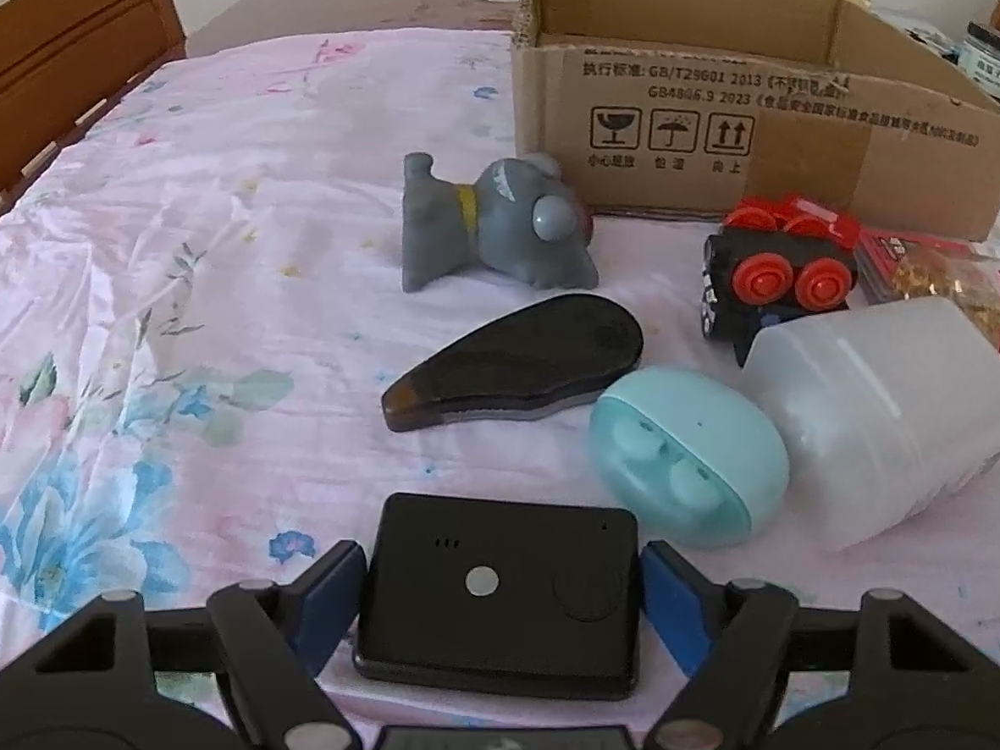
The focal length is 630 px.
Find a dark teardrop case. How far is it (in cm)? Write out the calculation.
Position in the image: (519, 364)
Edge pixels: (381, 409), (640, 328)
Span in pixels = √((640 - 381)² + (409 - 328)²) = 271 px
True span ≈ 8.7 cm
Distance = focal length · true span / span in pixels = 630 · 8.7 / 271 = 20.2 cm
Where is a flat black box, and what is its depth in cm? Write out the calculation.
Position in the image: (501, 602)
Edge pixels: (363, 588), (639, 608)
Span in pixels = √((639 - 363)² + (608 - 588)²) = 277 px
True span ≈ 6.4 cm
Distance = focal length · true span / span in pixels = 630 · 6.4 / 277 = 14.6 cm
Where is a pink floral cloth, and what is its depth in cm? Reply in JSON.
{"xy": [155, 277], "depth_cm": 23.4}
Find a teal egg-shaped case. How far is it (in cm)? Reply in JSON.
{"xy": [689, 467], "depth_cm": 15.7}
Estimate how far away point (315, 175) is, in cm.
28.2
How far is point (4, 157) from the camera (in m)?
0.366
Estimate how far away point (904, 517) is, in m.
0.153
